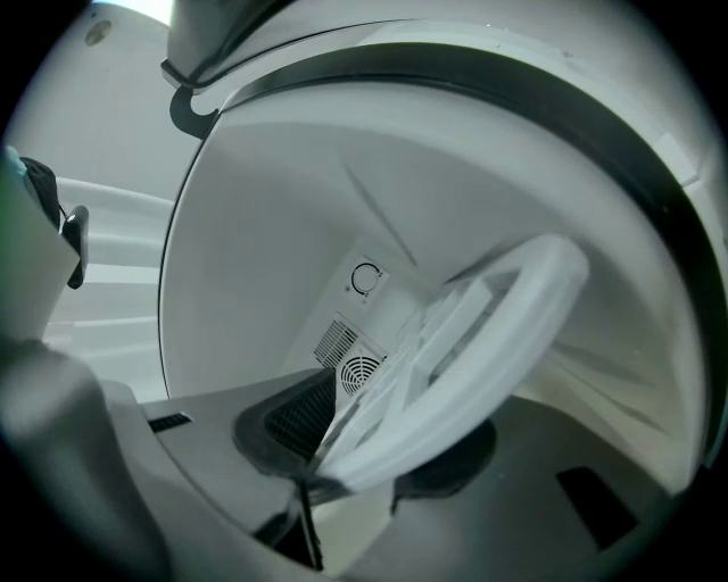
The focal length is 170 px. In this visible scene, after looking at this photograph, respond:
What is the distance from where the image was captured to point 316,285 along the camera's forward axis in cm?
23.9

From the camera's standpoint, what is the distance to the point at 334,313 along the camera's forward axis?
0.837 ft

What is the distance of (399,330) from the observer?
0.217 m

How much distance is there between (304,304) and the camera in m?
0.241

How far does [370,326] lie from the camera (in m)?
0.233

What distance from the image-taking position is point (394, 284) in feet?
0.721

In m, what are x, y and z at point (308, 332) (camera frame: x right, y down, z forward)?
(-0.095, 0.075, 0.275)

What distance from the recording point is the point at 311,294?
240 mm

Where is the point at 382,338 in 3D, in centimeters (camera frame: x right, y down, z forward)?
(2.3, 6.8, 22.5)

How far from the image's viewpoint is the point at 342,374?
0.800 feet

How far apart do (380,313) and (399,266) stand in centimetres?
6.6

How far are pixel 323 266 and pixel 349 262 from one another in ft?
0.127

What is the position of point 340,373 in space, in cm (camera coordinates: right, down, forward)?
(-3.8, 13.1, 24.6)

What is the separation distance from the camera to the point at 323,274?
235 mm
